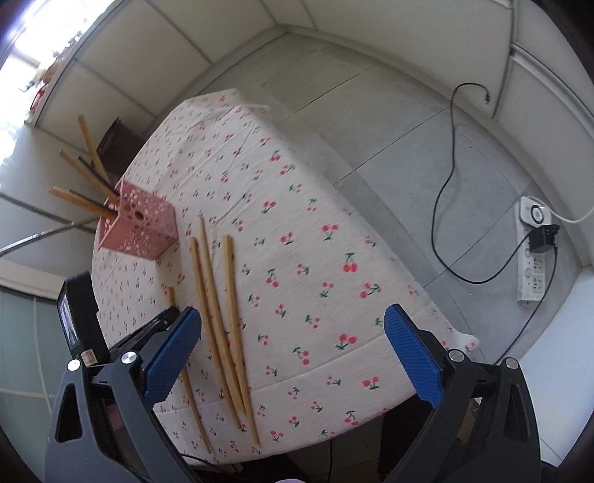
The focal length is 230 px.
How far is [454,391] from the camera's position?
0.045 m

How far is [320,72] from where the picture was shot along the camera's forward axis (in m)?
0.637

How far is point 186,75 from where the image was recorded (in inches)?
32.44

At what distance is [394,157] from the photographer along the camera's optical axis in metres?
0.466

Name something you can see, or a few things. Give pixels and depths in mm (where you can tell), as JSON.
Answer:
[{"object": "holder", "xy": [137, 226], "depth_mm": 236}, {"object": "power strip", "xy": [535, 253]}]

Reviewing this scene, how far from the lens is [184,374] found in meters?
0.239

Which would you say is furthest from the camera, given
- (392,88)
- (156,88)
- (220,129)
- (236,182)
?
(156,88)

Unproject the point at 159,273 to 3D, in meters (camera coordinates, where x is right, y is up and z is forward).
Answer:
(-0.198, -0.042, 0.299)

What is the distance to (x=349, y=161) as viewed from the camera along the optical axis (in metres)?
0.511

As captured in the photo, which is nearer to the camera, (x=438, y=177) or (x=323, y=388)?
(x=323, y=388)

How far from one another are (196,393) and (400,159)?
1.907 ft

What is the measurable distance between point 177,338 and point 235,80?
3.759ft

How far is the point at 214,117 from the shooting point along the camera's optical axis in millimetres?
345

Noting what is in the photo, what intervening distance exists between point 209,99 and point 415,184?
1.625 feet

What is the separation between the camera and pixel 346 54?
2.029 ft

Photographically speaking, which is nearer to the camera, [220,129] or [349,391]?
[349,391]

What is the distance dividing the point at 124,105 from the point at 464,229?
4.649 feet

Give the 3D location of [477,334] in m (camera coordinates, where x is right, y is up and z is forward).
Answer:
(0.357, -0.171, 0.310)
